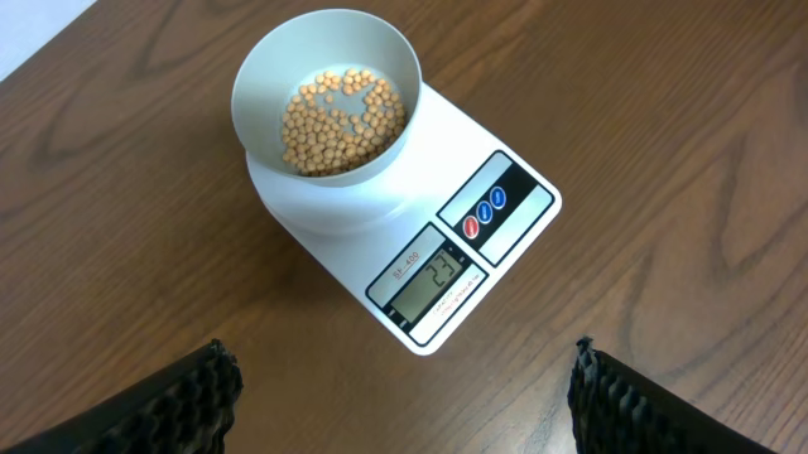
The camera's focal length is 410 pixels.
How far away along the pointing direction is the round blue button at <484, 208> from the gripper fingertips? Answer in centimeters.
19.5 cm.
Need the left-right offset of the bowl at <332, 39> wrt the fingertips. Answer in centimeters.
Left 5.1 cm.
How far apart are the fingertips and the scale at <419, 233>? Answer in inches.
7.6 in.
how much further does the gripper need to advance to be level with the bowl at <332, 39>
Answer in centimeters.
23.5 cm.
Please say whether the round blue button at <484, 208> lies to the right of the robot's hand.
Yes.
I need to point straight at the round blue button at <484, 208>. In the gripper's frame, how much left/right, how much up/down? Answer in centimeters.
Right 5.4 cm / down 4.4 cm.
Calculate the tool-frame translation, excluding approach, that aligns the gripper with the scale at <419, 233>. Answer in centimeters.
Right 0.8 cm / down 5.8 cm.
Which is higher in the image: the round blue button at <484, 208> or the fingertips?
The round blue button at <484, 208>.
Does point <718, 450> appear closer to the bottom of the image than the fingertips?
Yes.
